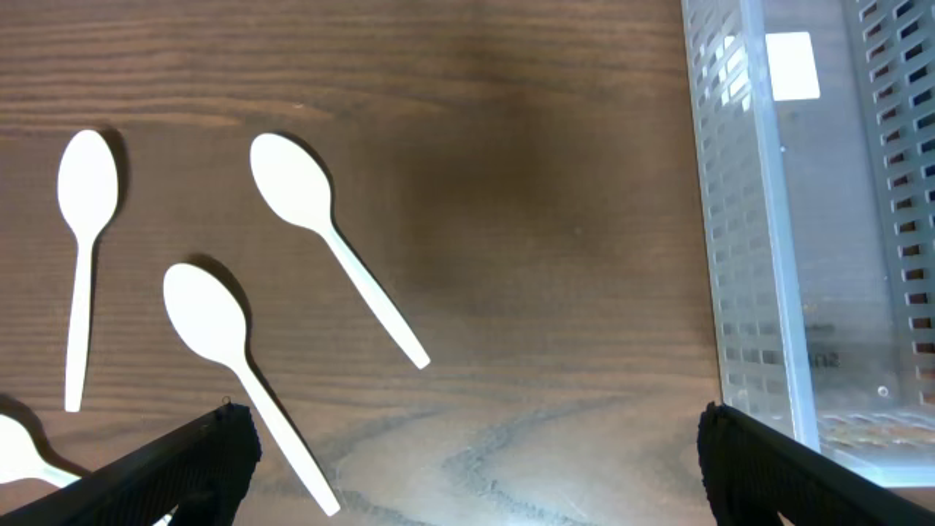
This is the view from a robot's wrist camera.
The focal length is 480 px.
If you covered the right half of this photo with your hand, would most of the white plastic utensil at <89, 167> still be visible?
Yes

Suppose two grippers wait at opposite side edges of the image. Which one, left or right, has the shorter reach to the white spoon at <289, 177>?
Left

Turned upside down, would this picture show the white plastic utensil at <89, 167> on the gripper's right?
Yes

